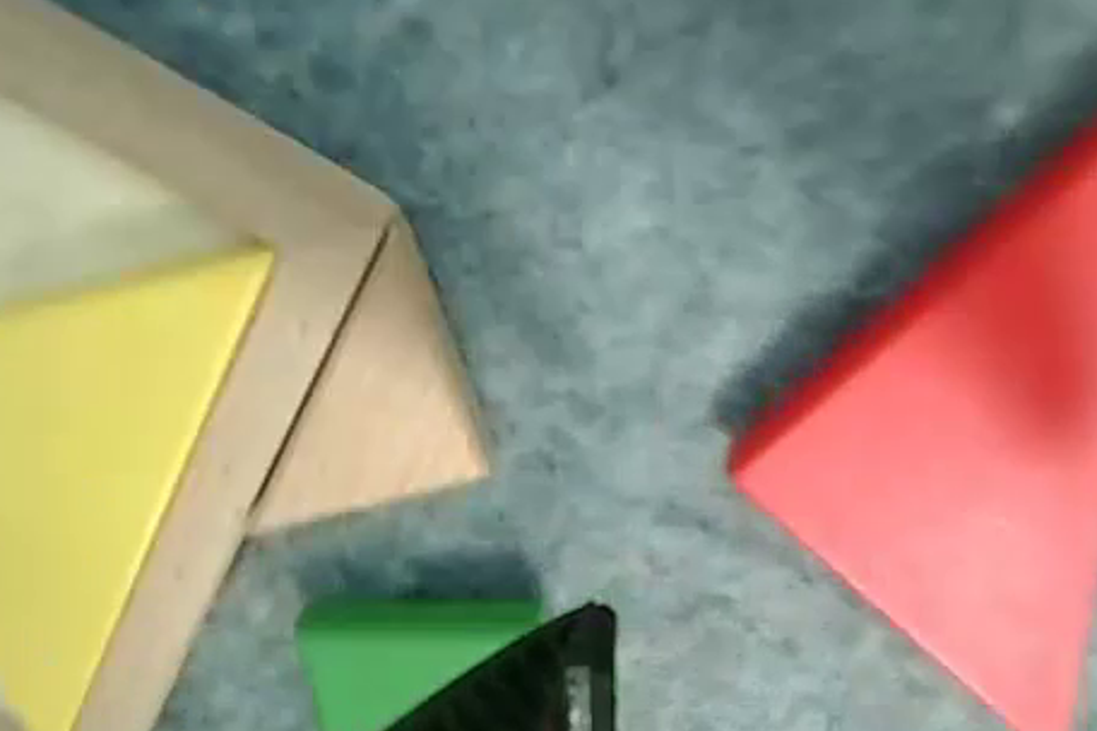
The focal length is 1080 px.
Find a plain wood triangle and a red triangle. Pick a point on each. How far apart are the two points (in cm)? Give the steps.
Plain wood triangle: pixel (383, 397), depth ≈ 13.6 cm
Red triangle: pixel (985, 436), depth ≈ 13.5 cm
Gap in the image plane ≈ 7.5 cm
Depth gap = 13.6 - 13.5 = 0.1 cm
Distance = √(gap in the image plane² + depth gap²) = √(7.5² + 0.1²) = 7.5 cm
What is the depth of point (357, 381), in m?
0.135
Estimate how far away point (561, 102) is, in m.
0.127
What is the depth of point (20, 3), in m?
0.120
